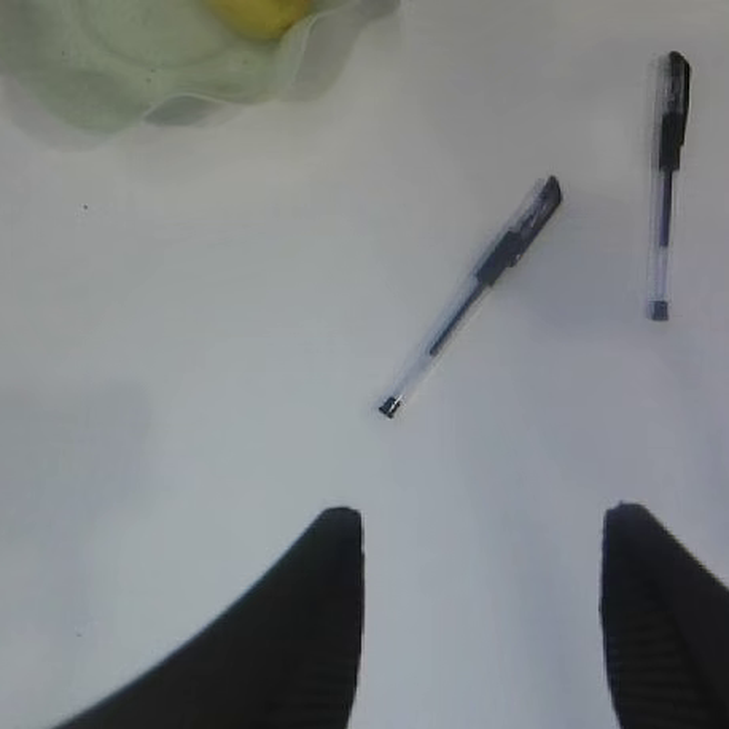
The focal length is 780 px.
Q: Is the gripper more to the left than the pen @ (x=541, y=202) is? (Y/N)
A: Y
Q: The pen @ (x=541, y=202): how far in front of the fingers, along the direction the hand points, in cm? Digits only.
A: 30.4
